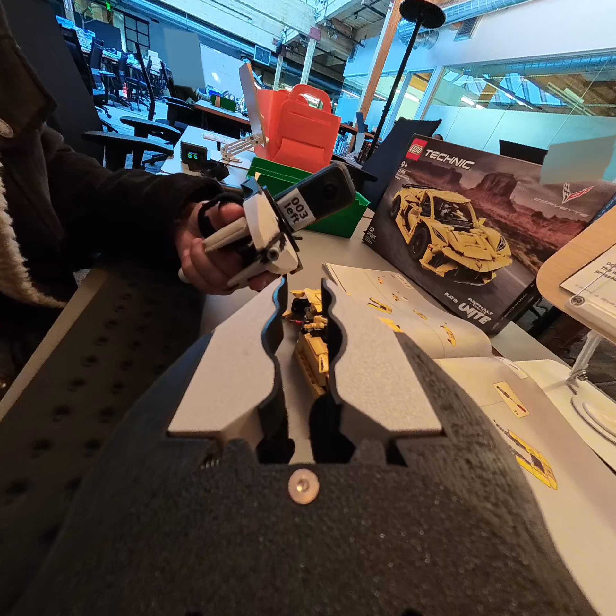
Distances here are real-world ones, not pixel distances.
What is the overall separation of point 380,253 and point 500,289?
0.926ft

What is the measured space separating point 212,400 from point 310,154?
1.206m

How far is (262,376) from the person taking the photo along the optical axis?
0.254 feet

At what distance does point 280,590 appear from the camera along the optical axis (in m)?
0.038

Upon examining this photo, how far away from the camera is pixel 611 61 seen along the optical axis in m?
2.928

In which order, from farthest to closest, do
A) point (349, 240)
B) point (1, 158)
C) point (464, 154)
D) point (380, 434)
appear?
point (349, 240) > point (464, 154) > point (1, 158) > point (380, 434)

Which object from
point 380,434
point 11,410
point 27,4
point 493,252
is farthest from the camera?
point 27,4

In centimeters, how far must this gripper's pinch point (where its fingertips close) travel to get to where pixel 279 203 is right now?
17.0

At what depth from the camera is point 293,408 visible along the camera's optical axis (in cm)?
24.4

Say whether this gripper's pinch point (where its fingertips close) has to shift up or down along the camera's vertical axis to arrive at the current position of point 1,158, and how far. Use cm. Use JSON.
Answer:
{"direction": "up", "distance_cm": 10.9}

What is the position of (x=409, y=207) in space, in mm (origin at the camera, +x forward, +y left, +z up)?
(587, -230, 229)

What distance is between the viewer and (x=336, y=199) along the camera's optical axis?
271mm

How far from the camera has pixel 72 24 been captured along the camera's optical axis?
399.1 cm

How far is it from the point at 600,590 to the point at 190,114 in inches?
150.45

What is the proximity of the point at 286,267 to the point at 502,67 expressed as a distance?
6.010 m

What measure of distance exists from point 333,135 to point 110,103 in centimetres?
536.1

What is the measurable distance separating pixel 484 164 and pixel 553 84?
512.2 cm

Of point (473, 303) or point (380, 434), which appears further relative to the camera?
point (473, 303)

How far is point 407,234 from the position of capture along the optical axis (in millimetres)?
592

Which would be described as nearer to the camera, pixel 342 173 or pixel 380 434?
pixel 380 434

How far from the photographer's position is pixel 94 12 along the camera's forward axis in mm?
4454

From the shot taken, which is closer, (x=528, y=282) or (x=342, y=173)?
(x=342, y=173)

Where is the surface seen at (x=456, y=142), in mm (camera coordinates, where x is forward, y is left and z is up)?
(4498, -2577, 2884)

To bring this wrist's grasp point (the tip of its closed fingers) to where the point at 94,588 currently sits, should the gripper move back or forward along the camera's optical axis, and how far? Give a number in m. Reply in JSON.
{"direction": "back", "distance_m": 0.114}

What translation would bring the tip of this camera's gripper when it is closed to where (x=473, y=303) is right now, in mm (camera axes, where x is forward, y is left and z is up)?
(326, -306, -8)

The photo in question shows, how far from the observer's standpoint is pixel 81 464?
0.148 m

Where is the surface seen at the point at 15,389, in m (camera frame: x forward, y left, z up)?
(0.187, 0.212, -0.059)
